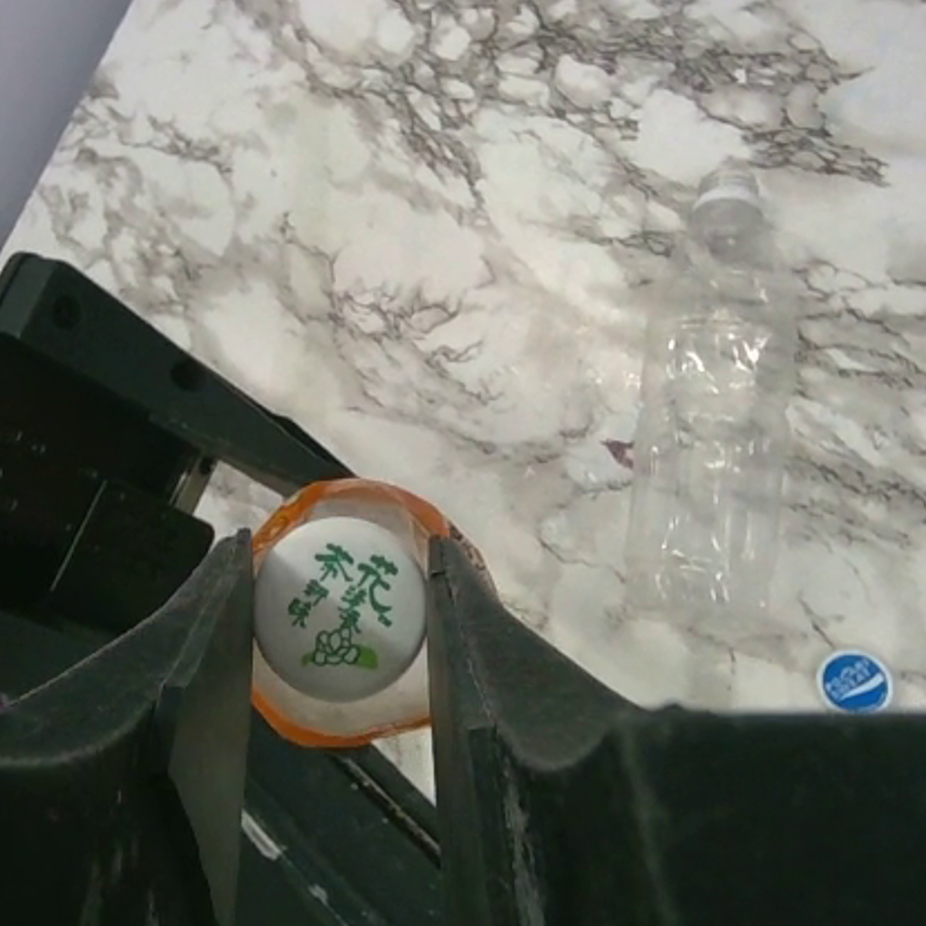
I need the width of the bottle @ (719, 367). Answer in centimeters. Looks like 7 centimeters.
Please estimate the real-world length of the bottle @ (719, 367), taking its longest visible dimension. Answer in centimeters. It measures roughly 22 centimeters.
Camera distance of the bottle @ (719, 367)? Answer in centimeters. 42 centimeters.
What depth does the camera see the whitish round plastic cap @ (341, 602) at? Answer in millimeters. Around 137 millimeters.
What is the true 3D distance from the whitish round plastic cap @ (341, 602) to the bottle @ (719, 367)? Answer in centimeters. Roughly 34 centimeters in a straight line.
